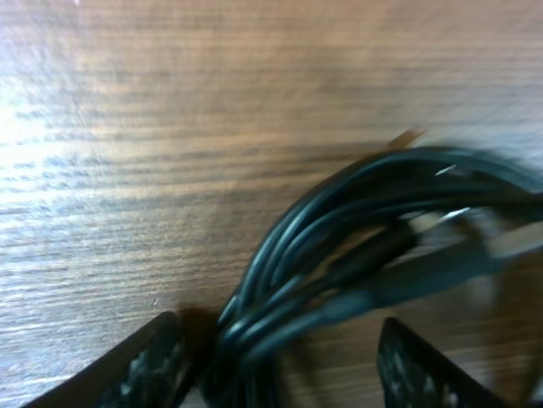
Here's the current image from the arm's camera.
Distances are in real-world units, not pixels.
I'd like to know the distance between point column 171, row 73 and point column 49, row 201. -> 1.8 inches
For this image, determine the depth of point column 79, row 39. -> 3.7 inches
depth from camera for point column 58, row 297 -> 3.9 inches
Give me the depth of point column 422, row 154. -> 4.1 inches
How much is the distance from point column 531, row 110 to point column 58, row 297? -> 5.8 inches
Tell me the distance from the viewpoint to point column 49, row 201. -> 3.8 inches
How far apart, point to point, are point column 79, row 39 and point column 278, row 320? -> 3.5 inches
